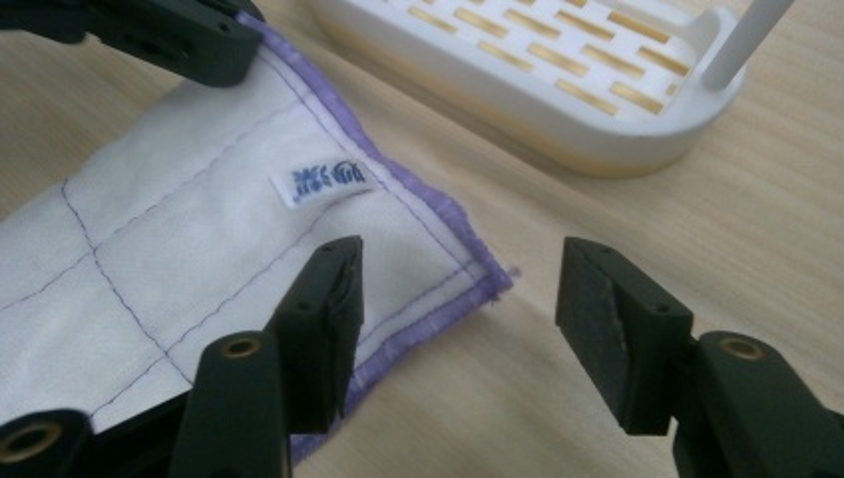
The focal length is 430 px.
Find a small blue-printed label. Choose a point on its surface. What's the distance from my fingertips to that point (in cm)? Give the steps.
Where the fingertips would meet: pixel (455, 264), depth ≈ 11.2 cm
Small blue-printed label: pixel (333, 180), depth ≈ 12.8 cm
Forward = object depth - fingertip depth = 12.8 - 11.2 = 1.6 cm
Right of the fingertips ≈ -3.5 cm
Down from the fingertips ≈ -2.4 cm
Total distance = √(forward² + right² + down²) = √(1.6² + (-3.5)² + (-2.4)²) = 4.5 cm
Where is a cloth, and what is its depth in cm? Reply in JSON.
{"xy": [156, 251], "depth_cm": 13.9}
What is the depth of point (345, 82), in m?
0.170
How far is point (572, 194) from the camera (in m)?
0.144
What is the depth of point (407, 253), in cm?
11.4
